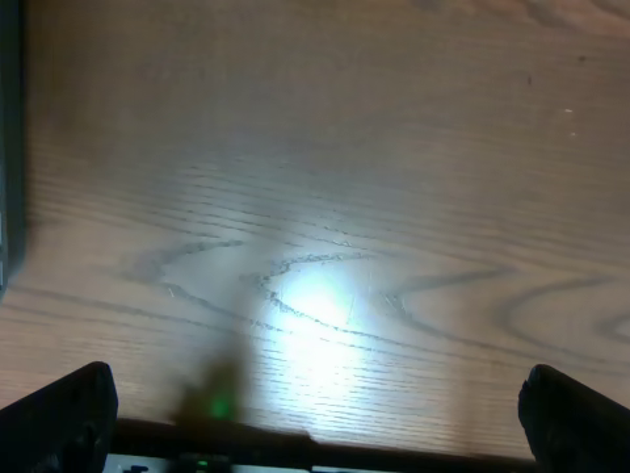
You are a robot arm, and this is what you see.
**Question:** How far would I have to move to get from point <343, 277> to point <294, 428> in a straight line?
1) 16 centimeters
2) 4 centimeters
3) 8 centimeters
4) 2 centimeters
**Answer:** 1

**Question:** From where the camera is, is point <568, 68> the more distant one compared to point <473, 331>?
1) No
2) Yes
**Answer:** 1

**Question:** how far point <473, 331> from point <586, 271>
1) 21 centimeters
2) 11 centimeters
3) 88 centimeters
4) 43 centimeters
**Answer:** 2

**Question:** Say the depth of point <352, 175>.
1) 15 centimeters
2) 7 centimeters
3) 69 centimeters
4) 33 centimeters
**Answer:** 4

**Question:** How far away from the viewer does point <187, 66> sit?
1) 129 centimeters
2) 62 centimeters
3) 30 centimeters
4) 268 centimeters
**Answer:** 3

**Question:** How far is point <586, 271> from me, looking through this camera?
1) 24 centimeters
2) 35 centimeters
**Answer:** 2

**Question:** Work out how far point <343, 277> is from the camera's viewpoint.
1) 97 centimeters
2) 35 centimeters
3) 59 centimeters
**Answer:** 2

